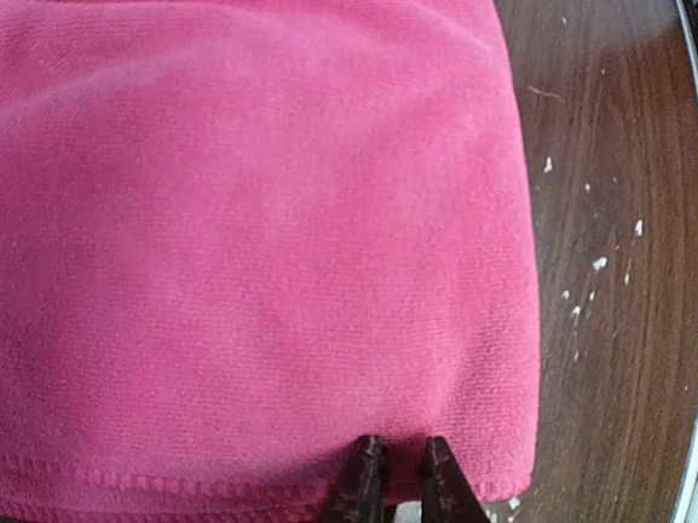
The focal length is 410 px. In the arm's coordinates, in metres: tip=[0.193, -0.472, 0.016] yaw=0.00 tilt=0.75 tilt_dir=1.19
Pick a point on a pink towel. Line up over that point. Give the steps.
Pink towel: at (267, 256)
Spot straight below the gripper: (401, 456)
Error right in the image ≈ -0.034 m
Error up in the image ≈ 0.049 m
Image right, in the arm's axes = (cos(yaw), sin(yaw)) = (cos(0.00), sin(0.00)) = (1.000, 0.000)
Image up, in the arm's axes = (-sin(yaw), cos(yaw)) = (0.000, 1.000)
Move = error right * image right + error up * image up = -0.034 * (1.000, 0.000) + 0.049 * (0.000, 1.000) = (-0.034, 0.049) m
Target = tip + move = (0.193, -0.472) + (-0.034, 0.049) = (0.159, -0.423) m
Length of the move = sqrt((-0.034)^2 + 0.049^2) = 0.060 m
Lined up before moving (within 0.02 m)? 0.060 >= 0.02, so no
